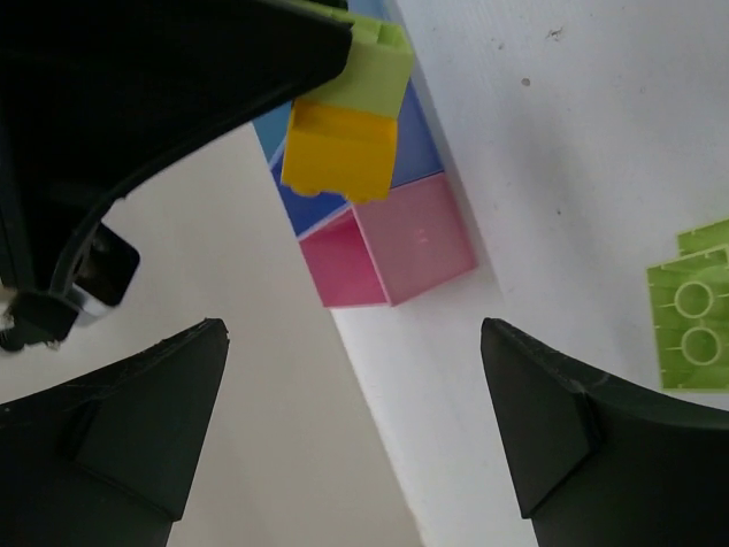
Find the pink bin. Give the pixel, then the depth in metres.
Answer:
(417, 239), 0.308 metres

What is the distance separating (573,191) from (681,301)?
0.089 m

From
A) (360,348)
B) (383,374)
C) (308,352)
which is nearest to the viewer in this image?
(383,374)

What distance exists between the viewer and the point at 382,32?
0.136 meters

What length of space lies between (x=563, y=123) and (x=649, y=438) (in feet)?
0.640

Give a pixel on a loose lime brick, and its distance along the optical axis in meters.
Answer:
(693, 318), 0.153 meters

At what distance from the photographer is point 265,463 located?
0.637 metres

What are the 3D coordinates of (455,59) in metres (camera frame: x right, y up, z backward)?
(0.055, 0.129, -0.270)

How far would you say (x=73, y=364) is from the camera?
1.846ft

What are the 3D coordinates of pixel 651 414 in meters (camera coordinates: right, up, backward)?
(0.045, -0.022, -0.069)

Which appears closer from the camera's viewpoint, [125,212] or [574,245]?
[574,245]

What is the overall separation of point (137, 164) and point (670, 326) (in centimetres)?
18.6

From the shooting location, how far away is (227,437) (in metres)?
0.622

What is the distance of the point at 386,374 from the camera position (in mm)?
568

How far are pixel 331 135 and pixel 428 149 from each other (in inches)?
8.05

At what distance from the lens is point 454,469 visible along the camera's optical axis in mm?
485

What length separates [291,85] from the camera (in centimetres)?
12.1

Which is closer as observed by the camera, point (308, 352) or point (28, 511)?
point (28, 511)

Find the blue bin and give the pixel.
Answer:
(324, 209)

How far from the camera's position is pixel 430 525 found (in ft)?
2.055
